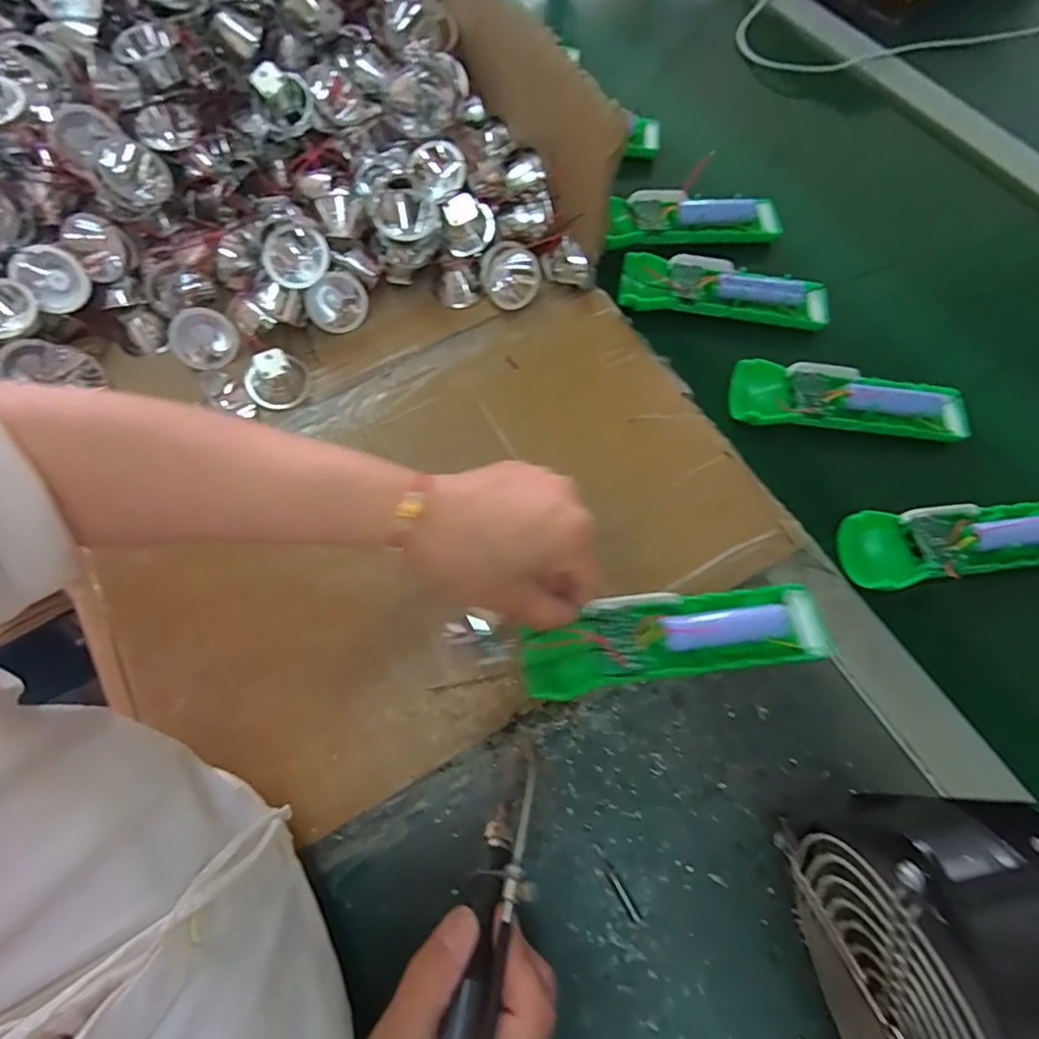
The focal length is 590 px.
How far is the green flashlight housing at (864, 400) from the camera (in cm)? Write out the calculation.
Opposite edges: (727, 390), (966, 410)
True span: about 17.1 cm
Apparent span = sqrt((966 - 727)^2 + (410 - 390)^2) = 240 px
Depth = focal length * true span / apparent span = 590 * 17.1 / 240 = 42.0 cm
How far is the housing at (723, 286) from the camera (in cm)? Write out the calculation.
Opposite edges: (619, 277), (828, 302)
True span: about 16.7 cm
Apparent span = sqrt((828 - 619)^2 + (302 - 277)^2) = 210 px
Depth = focal length * true span / apparent span = 590 * 16.7 / 210 = 46.9 cm
